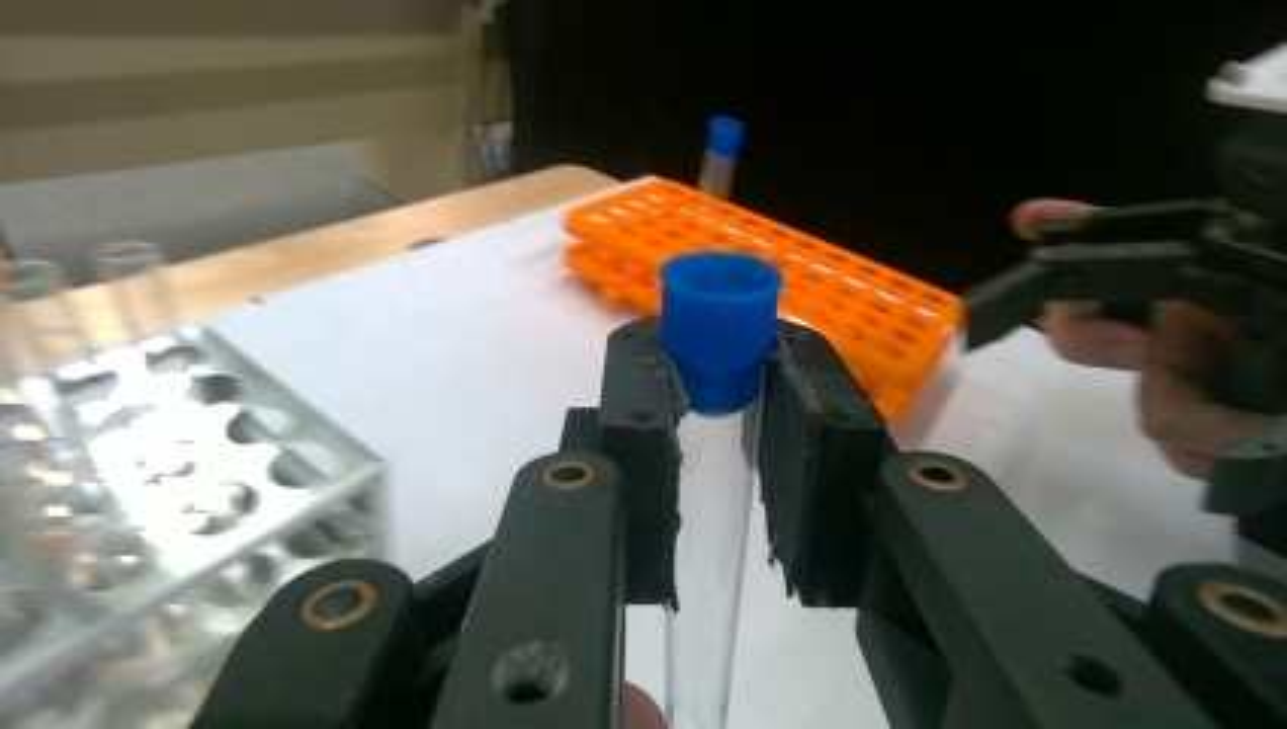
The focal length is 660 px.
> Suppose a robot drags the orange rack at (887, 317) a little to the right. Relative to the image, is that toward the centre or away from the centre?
Away from the centre
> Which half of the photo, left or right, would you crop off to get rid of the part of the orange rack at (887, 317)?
Right
